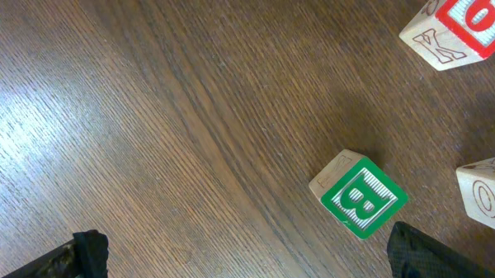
Figure out whether the block at x=452, y=33 lies left or right of the hand.
Answer:
right
Is the cube at x=480, y=176 inside 78 millimeters of the manipulator's finger tips? Yes or no?
Answer:
no
Teleop check: in the wrist view, should I jog up or down to line up with the block at x=452, y=33, and how far in millimetres?
Answer:
up 67
How far forward until the jaws are level with the block at x=452, y=33 in millimetres? Leave out the unit.
Answer:
57
